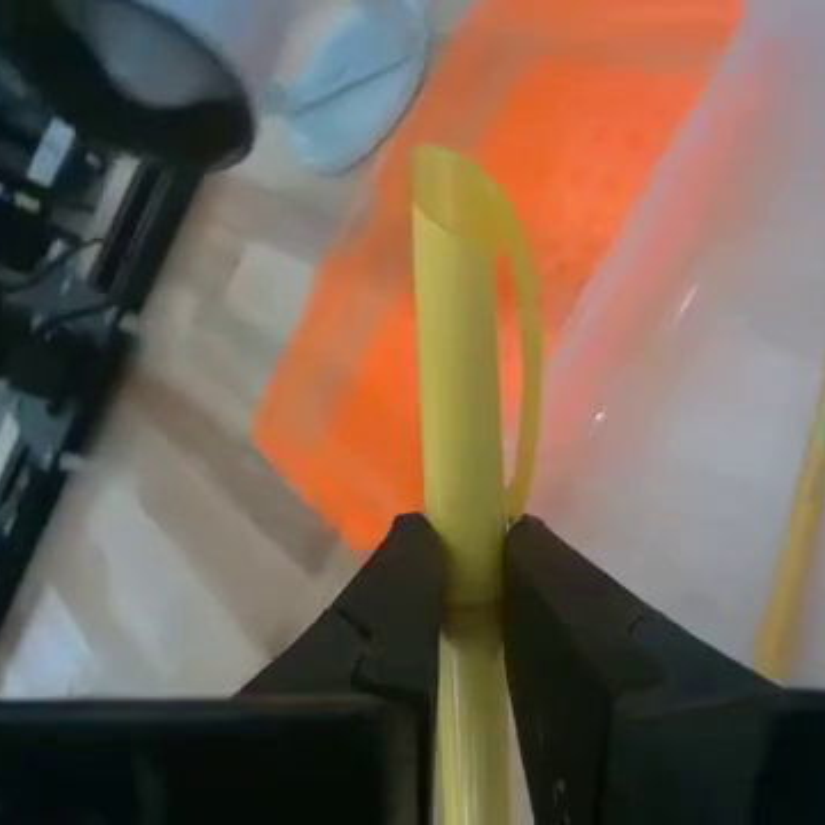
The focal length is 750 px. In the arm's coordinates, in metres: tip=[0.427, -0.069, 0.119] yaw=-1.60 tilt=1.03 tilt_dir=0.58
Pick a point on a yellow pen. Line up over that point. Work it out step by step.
Yellow pen: at (454, 459)
Spot straight below the gripper: (769, 635)
Offset right in the image ≈ 0.009 m (measured parallel to the ground, though from here the point appears left of the landing spot)
Offset up in the image ≈ 0.008 m
Image right, in the arm's axes = (cos(yaw), sin(yaw)) = (cos(-1.60), sin(-1.60)) = (-0.029, -1.000)
Image up, in the arm's axes = (-sin(yaw), cos(yaw)) = (1.000, -0.029)
Move = offset right × image right + offset up × image up = 0.009 × (-0.029, -1.000) + 0.008 × (1.000, -0.029) = (0.008, -0.009) m
Target = tip + move = (0.427, -0.069) + (0.008, -0.009) = (0.435, -0.078) m
Distance to move = √(0.008² + (-0.009)²) = 0.012 m
Lined up before moving (within 0.02 m)? 0.012 < 0.02, so yes
